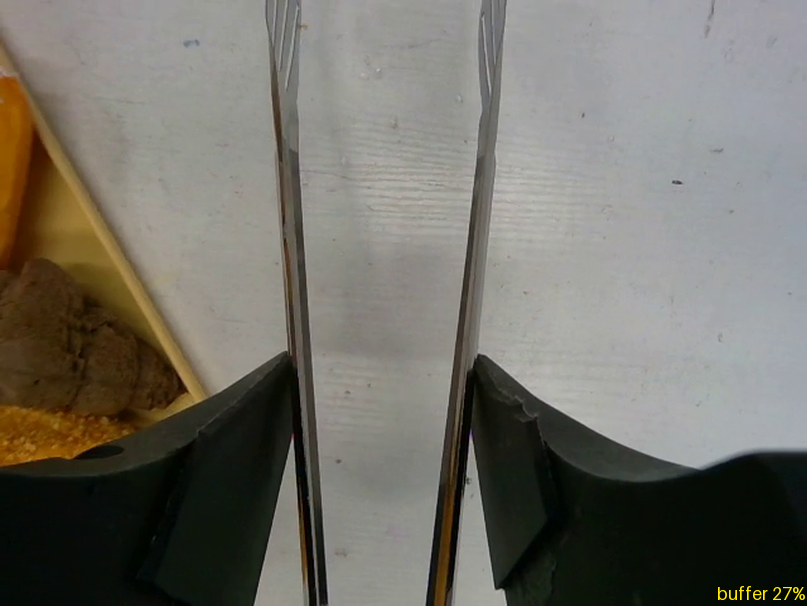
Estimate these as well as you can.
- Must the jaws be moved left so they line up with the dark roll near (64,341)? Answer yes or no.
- yes
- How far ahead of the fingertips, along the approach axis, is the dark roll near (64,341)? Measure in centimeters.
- Roughly 2.0 cm.
